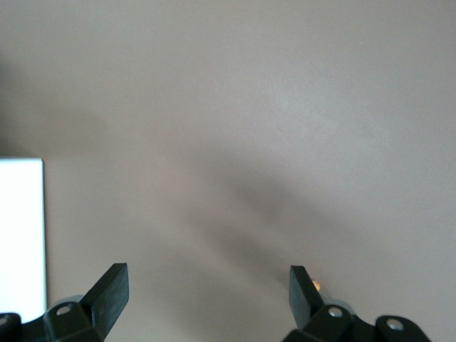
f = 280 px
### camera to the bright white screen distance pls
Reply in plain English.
About 47.0 cm.

